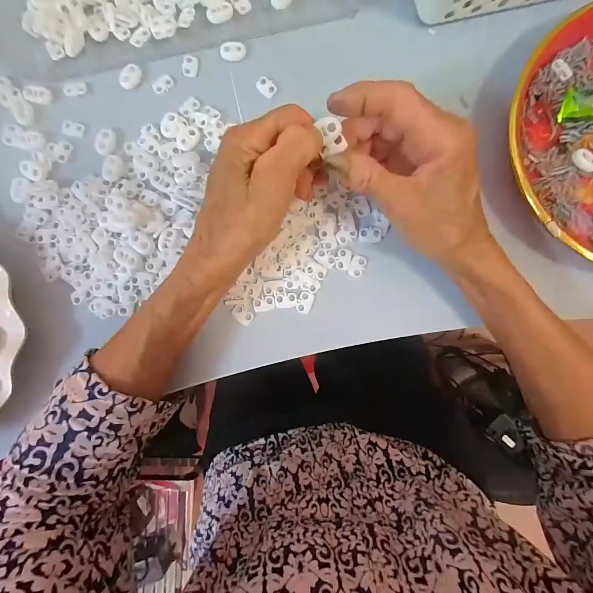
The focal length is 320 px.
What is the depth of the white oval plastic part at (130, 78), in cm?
27.0
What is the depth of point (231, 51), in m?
0.270
